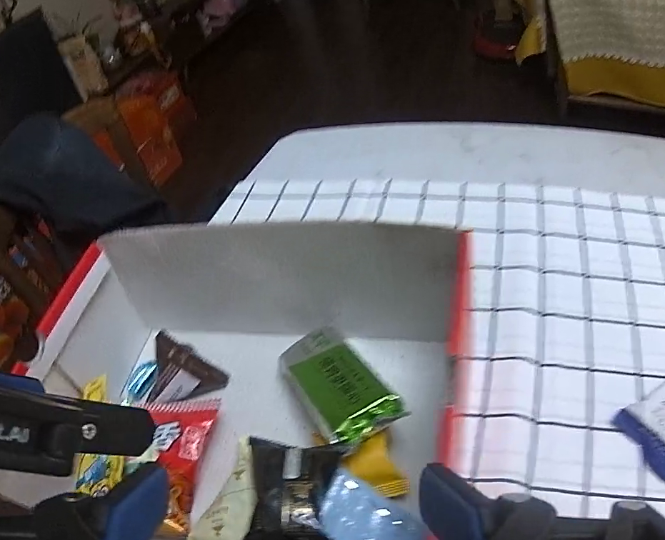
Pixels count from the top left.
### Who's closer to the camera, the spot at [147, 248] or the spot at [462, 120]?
The spot at [147, 248], I think.

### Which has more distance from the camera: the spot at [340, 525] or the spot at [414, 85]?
The spot at [414, 85], by depth.

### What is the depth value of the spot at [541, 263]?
Roughly 16.7 in.

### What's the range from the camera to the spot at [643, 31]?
Roughly 58.8 in.

